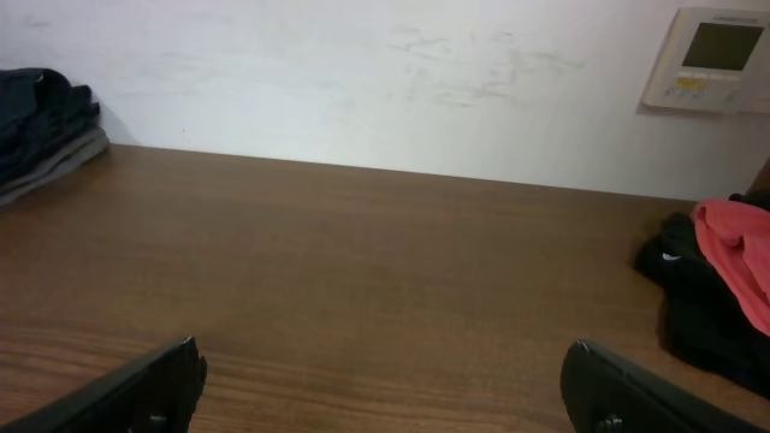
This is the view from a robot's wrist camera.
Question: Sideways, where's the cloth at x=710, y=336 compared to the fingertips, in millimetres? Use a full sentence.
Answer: For the fingers to line up with the cloth at x=710, y=336, the hand should shift 283 mm to the right.

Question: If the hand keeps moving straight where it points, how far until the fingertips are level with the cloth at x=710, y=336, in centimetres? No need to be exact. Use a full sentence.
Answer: Looking down the gripper's axis, the fingertips are behind the cloth at x=710, y=336 by 19 cm.

